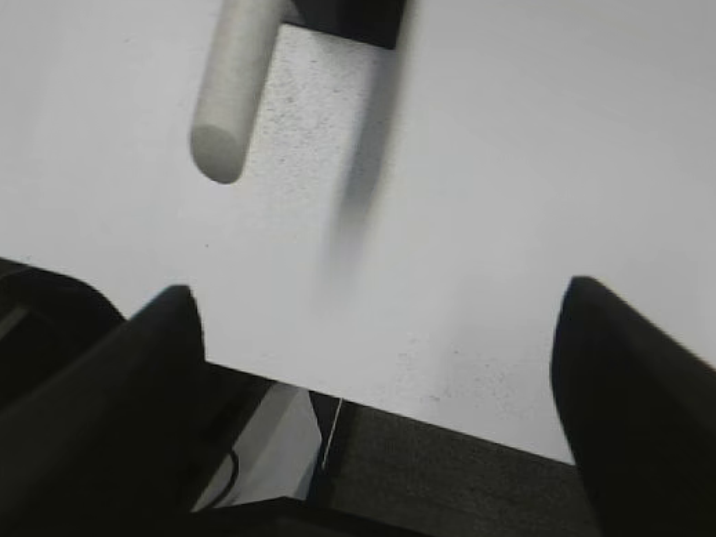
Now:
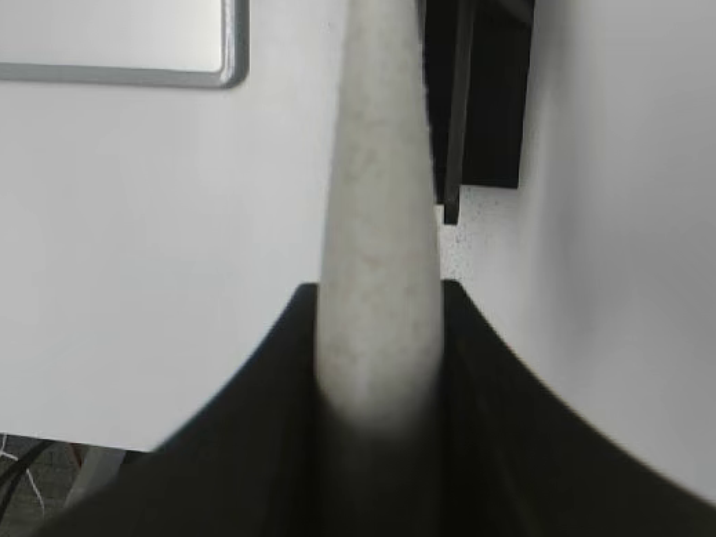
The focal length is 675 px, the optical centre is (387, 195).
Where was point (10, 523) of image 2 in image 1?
out of view
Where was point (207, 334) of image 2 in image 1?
[77, 144]
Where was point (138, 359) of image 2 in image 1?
[0, 159]
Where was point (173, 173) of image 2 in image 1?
out of view
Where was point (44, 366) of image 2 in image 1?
out of view
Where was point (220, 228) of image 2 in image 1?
[112, 40]
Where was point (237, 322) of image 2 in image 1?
[110, 136]
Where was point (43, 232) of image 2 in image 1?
out of view
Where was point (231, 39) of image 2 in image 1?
out of view
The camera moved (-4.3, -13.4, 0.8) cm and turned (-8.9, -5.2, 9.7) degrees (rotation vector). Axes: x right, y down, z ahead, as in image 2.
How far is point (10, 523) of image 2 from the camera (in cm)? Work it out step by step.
Match in image 1: out of view, so can't triangulate
Depth by eye ~ 122.5 cm
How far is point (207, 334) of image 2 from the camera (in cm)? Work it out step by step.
Match in image 1: (77, 144)
Lens distortion: small
Corrected for the turn = (77, 144) rotated by (8.9, 5.2, -9.7) degrees = (131, 88)
Shift in y = 88 - 334 = -246 px
Pixels from centre = 88 - 195 = -107 px
Depth = (focal length * move down - pixels from centre * move ahead) / shift = (675 * (-13.4) - (-107) * 0.8) / (-246) = (-9045 - (-85.6)) / (-246) = -8959.4 / (-246) = 36.4 cm
